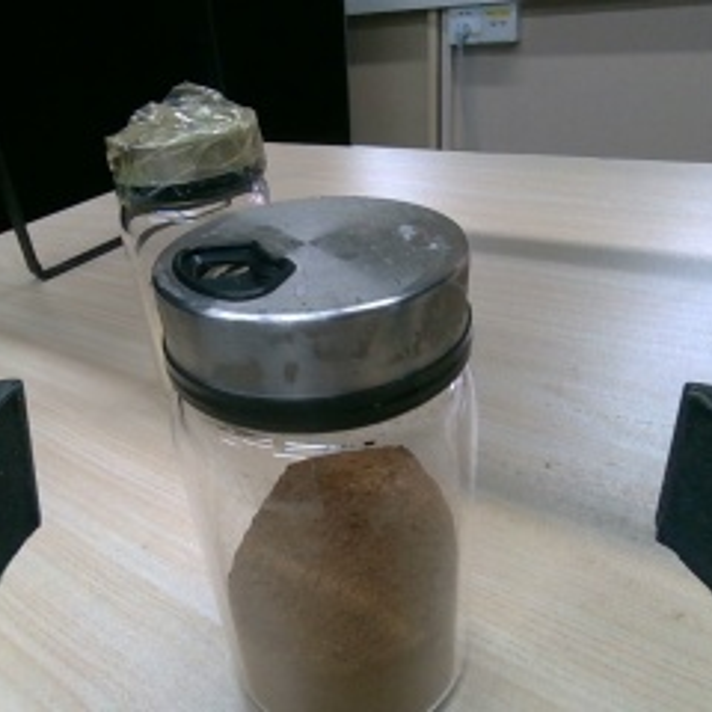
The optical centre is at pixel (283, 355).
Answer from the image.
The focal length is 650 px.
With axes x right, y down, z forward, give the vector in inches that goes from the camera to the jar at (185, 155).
(-1.3, -2.6, 8.5)

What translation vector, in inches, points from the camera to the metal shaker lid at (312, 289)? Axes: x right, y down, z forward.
(0.2, -0.4, 3.8)

